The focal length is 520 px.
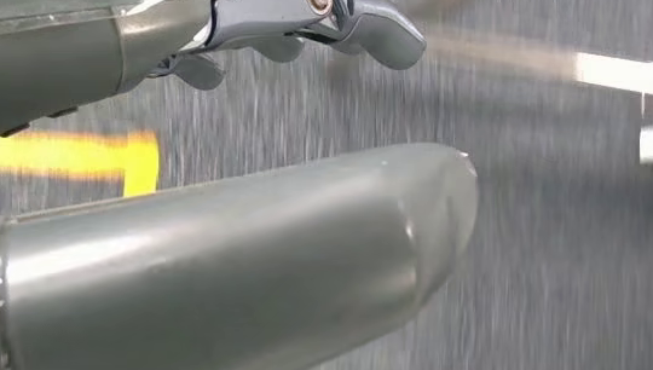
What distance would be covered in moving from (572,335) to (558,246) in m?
0.176

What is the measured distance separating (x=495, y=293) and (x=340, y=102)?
1.423 feet

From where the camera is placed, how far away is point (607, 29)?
1043 millimetres

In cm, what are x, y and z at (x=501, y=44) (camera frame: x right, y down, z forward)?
(30.2, -24.5, 92.1)

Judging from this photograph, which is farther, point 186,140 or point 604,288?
point 604,288

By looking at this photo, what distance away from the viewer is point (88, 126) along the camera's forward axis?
0.619 m

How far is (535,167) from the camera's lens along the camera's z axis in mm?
964

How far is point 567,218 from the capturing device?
3.289 ft

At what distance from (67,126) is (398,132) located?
477mm

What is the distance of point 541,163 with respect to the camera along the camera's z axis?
0.970m

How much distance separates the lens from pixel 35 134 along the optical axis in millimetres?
592

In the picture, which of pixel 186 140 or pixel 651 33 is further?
pixel 651 33

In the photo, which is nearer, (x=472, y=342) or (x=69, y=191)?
(x=69, y=191)

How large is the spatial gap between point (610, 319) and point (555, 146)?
368 mm

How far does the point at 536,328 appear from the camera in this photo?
3.166 feet

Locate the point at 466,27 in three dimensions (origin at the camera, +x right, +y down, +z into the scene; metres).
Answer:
(0.232, -0.265, 0.886)

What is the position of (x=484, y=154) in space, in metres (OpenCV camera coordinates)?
(0.267, -0.053, 0.906)

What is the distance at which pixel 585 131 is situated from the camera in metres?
1.029

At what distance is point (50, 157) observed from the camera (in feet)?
1.965

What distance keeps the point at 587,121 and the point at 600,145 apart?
0.191ft

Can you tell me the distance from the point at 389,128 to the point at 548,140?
348 millimetres
